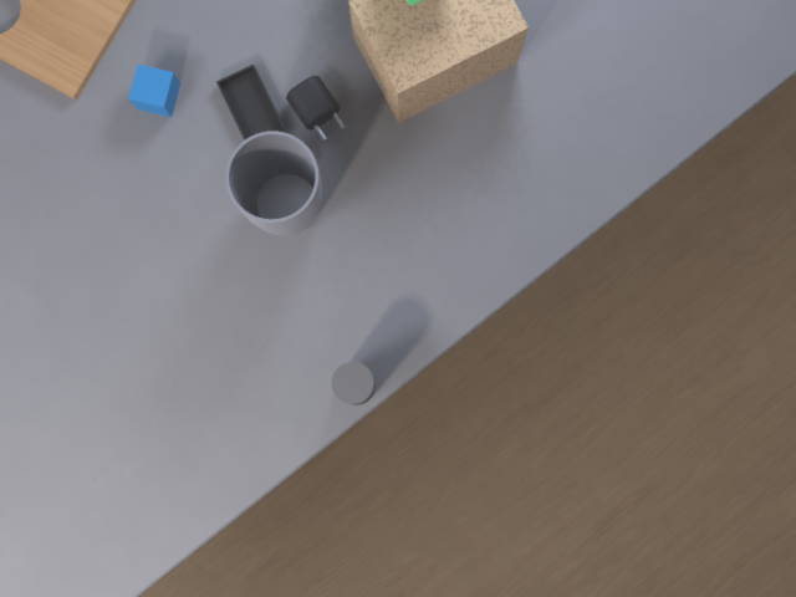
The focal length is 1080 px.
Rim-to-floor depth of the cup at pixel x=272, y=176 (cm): 10 centimeters
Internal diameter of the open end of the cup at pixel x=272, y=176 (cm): 7 centimeters
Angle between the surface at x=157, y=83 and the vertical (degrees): 90°
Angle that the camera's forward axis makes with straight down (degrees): 6°
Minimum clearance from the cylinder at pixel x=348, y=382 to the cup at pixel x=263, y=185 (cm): 12 centimeters
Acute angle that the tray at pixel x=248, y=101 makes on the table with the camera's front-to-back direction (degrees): 22°
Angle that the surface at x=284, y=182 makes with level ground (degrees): 1°
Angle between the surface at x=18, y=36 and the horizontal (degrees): 0°
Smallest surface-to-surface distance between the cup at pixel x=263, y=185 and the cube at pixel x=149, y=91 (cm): 10 centimeters
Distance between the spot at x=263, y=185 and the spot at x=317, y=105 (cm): 8 centimeters
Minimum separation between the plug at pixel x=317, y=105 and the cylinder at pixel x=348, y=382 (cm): 20 centimeters
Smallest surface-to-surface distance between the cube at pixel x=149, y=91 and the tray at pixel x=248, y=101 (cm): 3 centimeters
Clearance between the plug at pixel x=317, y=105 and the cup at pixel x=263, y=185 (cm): 3 centimeters
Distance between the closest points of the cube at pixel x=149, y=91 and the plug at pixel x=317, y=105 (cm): 10 centimeters
